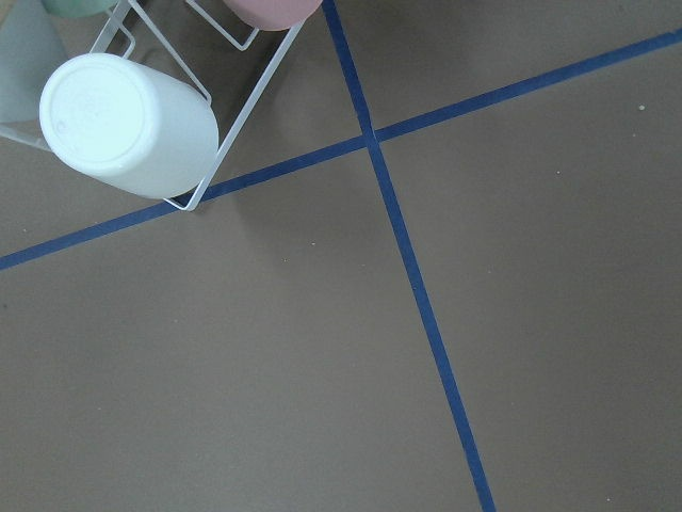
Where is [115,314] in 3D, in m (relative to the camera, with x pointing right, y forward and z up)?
(-0.184, 0.403, -0.045)

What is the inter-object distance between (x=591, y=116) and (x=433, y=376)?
0.229 m

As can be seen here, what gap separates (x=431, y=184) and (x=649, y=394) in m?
0.228

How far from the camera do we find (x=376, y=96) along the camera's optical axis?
38.2 cm

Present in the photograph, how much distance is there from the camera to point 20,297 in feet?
1.341

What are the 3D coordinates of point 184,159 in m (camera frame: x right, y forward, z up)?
(-0.085, 0.269, 0.054)

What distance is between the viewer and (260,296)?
393 mm

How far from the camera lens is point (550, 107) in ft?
1.219

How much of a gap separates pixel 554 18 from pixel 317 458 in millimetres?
383

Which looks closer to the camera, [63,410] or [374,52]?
[374,52]

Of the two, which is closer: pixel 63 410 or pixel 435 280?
pixel 435 280

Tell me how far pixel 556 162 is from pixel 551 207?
0.034 m

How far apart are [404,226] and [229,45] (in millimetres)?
197

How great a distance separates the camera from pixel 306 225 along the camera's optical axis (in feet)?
1.275

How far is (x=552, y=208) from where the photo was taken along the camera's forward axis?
14.71 inches

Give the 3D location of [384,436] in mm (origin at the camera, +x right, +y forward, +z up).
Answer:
(33, 389, -139)

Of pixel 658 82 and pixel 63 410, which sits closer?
pixel 658 82

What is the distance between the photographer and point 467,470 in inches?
15.13

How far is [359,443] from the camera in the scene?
39.0 cm

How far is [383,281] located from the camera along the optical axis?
1.264ft

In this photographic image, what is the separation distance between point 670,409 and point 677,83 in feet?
0.795
